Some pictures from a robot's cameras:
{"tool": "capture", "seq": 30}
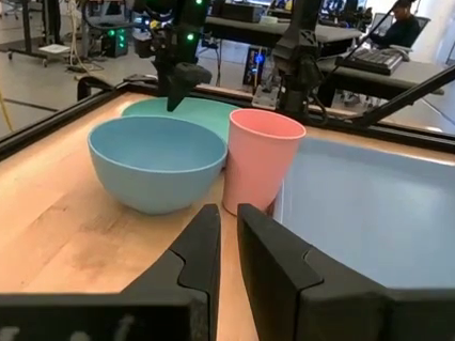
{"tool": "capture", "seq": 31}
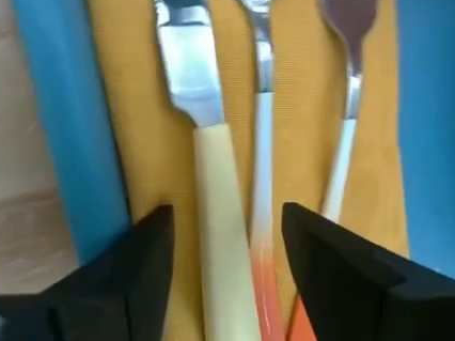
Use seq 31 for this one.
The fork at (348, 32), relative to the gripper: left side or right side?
right

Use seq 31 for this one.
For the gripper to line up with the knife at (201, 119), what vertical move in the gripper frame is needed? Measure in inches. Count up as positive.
+1.3

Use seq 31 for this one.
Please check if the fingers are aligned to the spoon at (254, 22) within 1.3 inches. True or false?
false

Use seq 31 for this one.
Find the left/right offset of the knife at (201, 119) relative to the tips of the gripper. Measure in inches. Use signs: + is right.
-0.3

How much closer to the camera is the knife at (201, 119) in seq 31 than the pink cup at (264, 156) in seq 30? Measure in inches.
10.2

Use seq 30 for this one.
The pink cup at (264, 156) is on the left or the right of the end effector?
right

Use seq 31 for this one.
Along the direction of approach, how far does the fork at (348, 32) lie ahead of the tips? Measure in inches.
1.2

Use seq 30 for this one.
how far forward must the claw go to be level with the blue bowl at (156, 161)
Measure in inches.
12.5

